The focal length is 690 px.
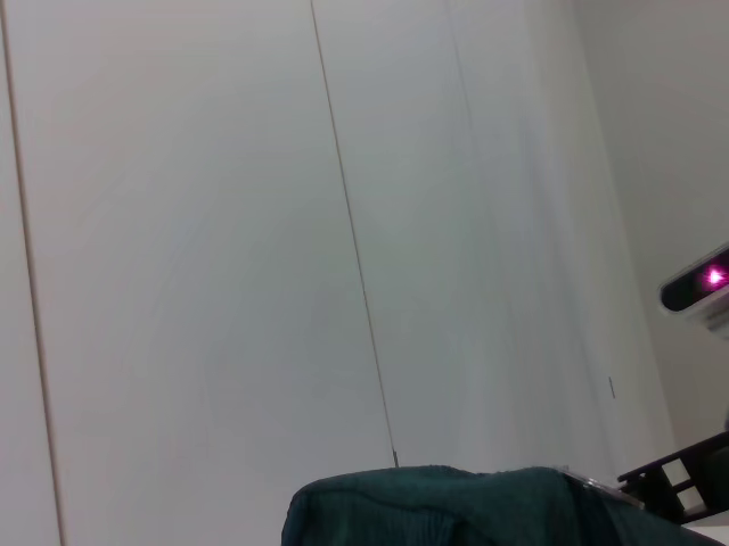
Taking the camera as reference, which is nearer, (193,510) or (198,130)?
(193,510)

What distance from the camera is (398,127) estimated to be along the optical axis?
884 millimetres

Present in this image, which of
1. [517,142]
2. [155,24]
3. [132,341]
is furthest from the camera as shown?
[517,142]

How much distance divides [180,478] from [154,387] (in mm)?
71

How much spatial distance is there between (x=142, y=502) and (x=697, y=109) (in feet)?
4.885

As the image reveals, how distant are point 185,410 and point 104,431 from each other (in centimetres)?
6.9

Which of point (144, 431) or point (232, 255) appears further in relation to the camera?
point (232, 255)

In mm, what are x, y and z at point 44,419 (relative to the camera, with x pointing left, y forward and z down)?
(199, 447, 91)

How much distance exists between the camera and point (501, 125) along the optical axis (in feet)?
3.779

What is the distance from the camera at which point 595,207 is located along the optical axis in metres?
1.477

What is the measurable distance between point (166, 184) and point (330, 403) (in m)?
0.258

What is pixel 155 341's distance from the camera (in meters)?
0.527

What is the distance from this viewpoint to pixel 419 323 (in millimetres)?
825

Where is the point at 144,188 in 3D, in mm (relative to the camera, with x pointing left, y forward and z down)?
(167, 548, -69)

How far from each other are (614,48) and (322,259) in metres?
1.262

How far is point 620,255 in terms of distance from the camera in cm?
155.0

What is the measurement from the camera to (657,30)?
160.0 cm

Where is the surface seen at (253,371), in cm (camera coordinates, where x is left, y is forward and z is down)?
(8.9, 59.9, 8.2)

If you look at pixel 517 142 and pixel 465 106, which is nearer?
pixel 465 106

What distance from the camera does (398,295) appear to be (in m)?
0.802

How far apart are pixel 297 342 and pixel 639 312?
3.781 feet

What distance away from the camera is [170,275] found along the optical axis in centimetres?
55.0

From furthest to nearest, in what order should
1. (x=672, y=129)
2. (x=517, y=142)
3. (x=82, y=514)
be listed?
1. (x=672, y=129)
2. (x=517, y=142)
3. (x=82, y=514)
